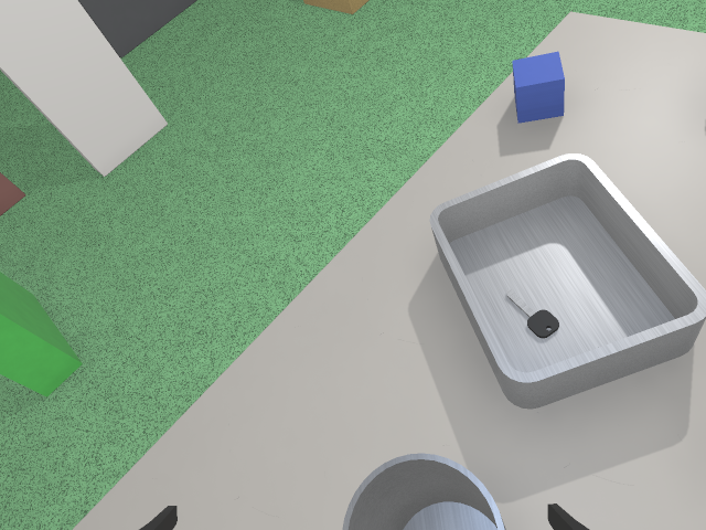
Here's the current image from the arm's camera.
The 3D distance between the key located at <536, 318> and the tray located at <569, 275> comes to 4.8 centimeters.
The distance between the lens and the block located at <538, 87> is 48.8 centimeters.
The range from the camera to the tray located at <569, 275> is 40.8 centimeters.
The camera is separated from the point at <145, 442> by 138.2 centimeters.
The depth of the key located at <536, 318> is 39.2 centimeters.
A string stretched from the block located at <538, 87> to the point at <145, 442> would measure 131.8 centimeters.
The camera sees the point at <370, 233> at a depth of 49.8 centimeters.
